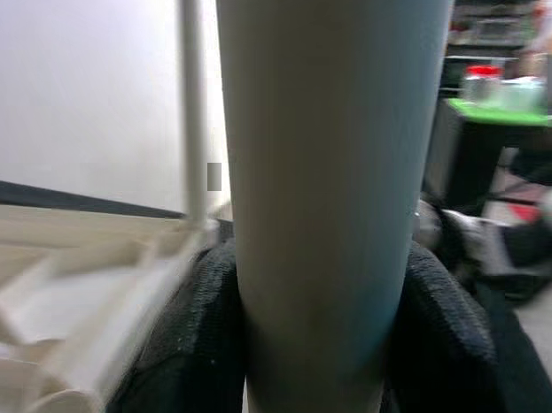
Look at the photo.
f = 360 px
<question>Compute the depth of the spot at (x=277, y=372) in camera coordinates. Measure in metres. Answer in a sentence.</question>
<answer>The range from the camera to the spot at (x=277, y=372) is 0.068 m.</answer>
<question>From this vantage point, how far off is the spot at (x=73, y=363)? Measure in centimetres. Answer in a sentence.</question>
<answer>The depth of the spot at (x=73, y=363) is 30.7 cm.</answer>
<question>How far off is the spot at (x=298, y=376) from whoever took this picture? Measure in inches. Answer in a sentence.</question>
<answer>From the lens, the spot at (x=298, y=376) is about 2.6 in away.</answer>
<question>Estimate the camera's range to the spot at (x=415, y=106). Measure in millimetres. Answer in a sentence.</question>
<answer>The estimated depth of the spot at (x=415, y=106) from the camera is 50 mm.</answer>
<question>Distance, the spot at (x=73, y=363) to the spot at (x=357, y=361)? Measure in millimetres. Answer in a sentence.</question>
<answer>Measured point to point, the spot at (x=73, y=363) and the spot at (x=357, y=361) are 323 mm apart.</answer>
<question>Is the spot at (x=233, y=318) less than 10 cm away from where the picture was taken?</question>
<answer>Yes</answer>
